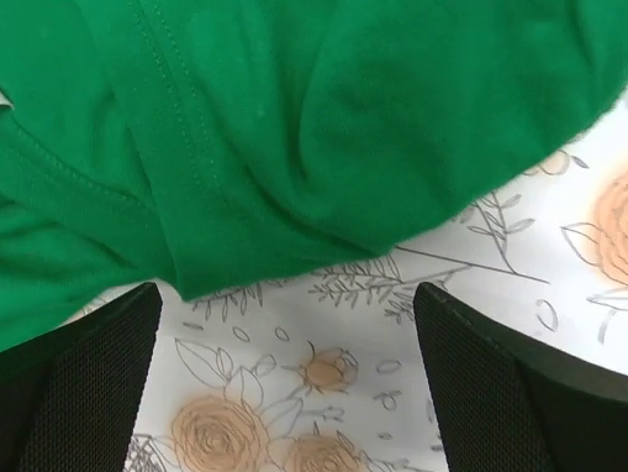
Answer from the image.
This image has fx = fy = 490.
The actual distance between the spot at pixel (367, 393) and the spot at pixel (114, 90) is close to 13.1 cm.
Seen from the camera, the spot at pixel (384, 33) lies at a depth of 10.6 cm.
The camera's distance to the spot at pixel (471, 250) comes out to 16.1 cm.
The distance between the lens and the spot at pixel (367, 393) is 17.6 cm.
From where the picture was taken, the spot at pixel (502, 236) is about 15.8 cm away.
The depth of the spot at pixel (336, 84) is 11.3 cm.
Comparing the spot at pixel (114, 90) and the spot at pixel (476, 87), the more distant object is the spot at pixel (114, 90).
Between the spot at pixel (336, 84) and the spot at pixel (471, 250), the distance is 7.7 cm.
